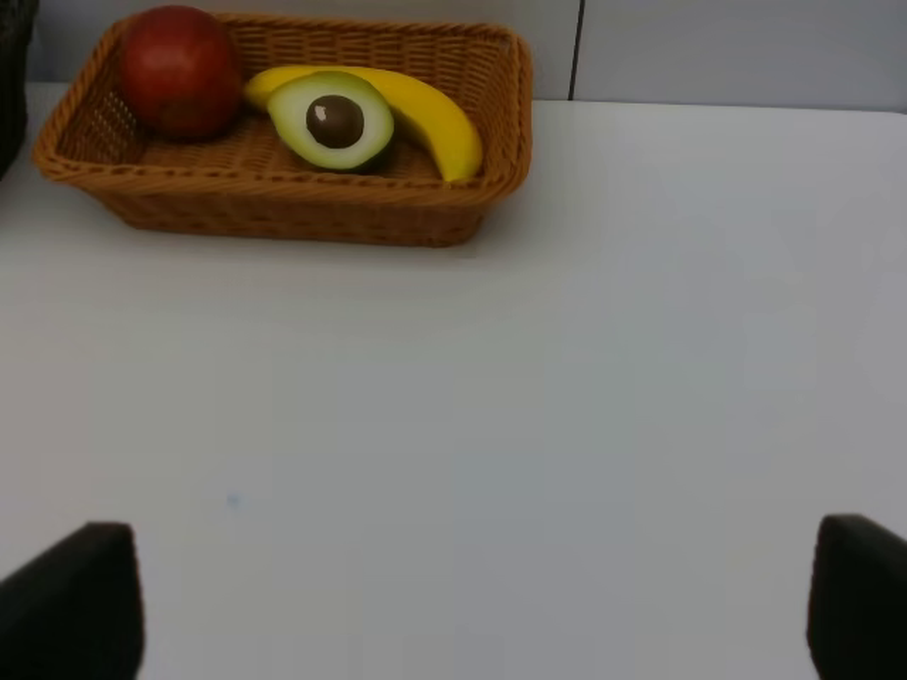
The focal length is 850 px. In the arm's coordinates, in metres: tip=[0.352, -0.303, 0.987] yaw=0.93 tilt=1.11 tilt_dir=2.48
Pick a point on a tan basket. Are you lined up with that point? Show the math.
Tan basket: at (282, 213)
Where the gripper would land if lowered vertically: below the image
Gap right in the image ≈ -0.097 m
Gap up in the image ≈ 0.346 m
Image right, in the arm's axes = (cos(yaw), sin(yaw)) = (cos(0.93), sin(0.93)) = (0.598, 0.802)
Image up, in the arm's axes = (-sin(yaw), cos(yaw)) = (-0.802, 0.598)
Move = gap right × image right + gap up × image up = -0.097 × (0.598, 0.802) + 0.346 × (-0.802, 0.598) = (-0.335, 0.129) m
Target = tip + move = (0.352, -0.303) + (-0.335, 0.129) = (0.017, -0.174) m
Distance to move = √((-0.335)² + 0.129²) = 0.359 m
Lined up (within 0.02 m)? 0.359 ≥ 0.02, so no
